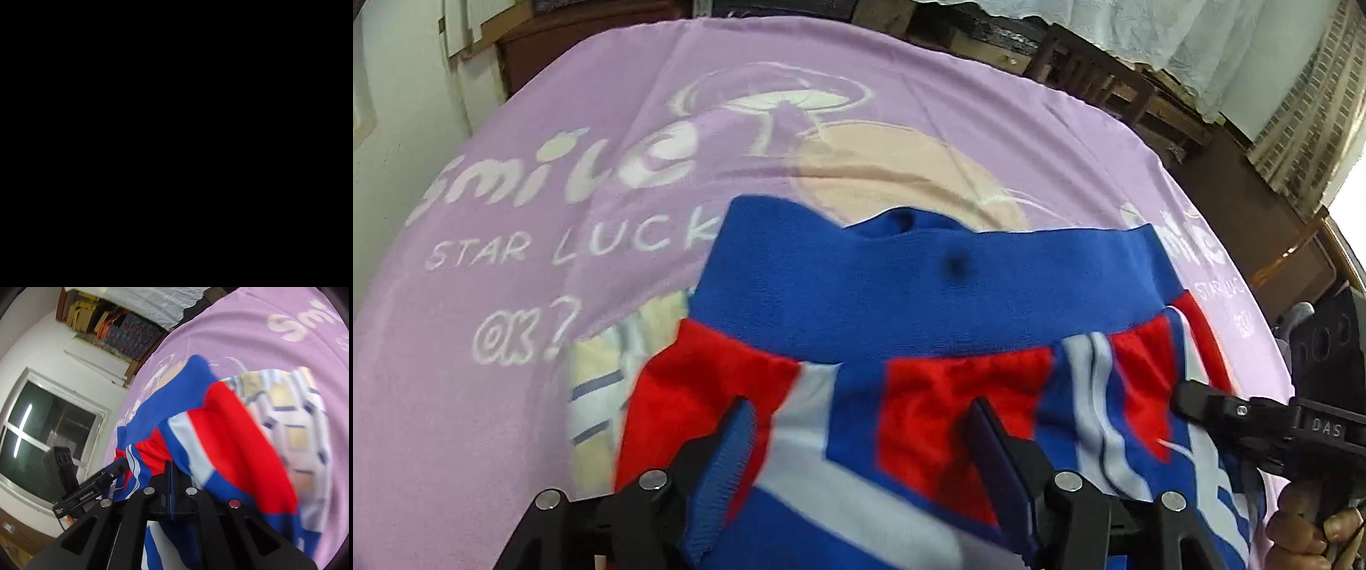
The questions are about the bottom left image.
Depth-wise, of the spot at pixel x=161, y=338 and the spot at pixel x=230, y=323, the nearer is the spot at pixel x=230, y=323.
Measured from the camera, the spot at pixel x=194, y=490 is 0.077 meters away.
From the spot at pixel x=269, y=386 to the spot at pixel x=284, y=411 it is 0.025 meters.
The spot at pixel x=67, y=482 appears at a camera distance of 0.155 meters.
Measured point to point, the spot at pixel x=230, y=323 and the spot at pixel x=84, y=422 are 1.361 meters apart.
